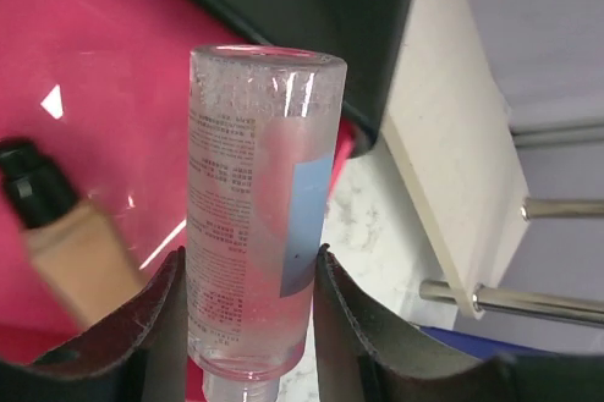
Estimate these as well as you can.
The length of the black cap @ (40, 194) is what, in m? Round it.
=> 0.03 m
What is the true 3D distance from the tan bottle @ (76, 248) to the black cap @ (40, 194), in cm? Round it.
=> 2 cm
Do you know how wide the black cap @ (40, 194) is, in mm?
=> 19 mm
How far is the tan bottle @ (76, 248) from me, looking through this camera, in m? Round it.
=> 0.17 m
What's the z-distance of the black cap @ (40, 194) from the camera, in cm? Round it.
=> 16 cm
